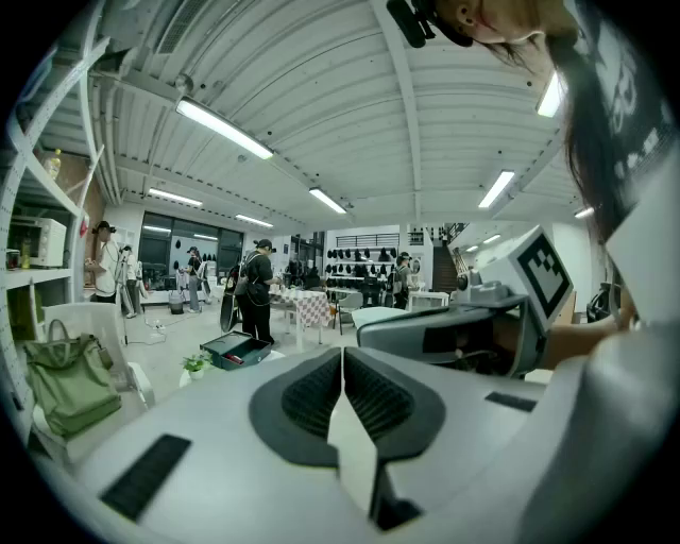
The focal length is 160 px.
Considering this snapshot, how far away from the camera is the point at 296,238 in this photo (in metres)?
4.977

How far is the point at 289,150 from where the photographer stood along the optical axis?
1.982m

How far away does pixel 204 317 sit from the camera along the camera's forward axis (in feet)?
8.828

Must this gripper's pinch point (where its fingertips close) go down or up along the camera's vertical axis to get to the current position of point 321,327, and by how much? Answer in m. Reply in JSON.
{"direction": "down", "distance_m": 0.810}

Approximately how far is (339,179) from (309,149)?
889 millimetres

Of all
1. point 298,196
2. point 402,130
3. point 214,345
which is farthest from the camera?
point 298,196

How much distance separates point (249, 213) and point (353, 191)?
2932 millimetres

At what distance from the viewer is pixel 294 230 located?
4.905 m

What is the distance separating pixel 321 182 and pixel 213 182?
7.526 ft

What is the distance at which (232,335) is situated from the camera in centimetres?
74.9

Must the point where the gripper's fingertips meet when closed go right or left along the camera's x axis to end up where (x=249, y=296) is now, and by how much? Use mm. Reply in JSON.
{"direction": "left", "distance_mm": 1073}

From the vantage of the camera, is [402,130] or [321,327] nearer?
[402,130]

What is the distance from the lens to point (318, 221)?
16.322ft

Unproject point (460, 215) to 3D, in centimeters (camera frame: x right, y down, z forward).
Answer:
(312.0, -145.7, 350.9)

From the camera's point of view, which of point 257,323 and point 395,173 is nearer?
point 257,323

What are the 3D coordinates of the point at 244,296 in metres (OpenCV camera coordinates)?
(-1.139, 0.312, 1.718)

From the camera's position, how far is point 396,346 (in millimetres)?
104

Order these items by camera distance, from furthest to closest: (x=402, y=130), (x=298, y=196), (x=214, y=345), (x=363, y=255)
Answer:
(x=363, y=255)
(x=298, y=196)
(x=402, y=130)
(x=214, y=345)

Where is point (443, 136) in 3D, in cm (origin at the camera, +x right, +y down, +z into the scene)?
(130.9, -172.3, 148.2)

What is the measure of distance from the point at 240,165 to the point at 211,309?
130.47 inches

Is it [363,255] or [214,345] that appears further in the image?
[363,255]

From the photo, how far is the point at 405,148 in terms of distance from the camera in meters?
1.840

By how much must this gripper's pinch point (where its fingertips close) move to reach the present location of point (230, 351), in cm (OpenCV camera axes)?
(-51.2, 31.2, 48.7)

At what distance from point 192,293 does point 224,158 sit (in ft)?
9.482

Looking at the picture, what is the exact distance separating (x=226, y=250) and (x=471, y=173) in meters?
6.308

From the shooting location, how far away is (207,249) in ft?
13.306

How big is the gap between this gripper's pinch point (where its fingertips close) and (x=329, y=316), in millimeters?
2437
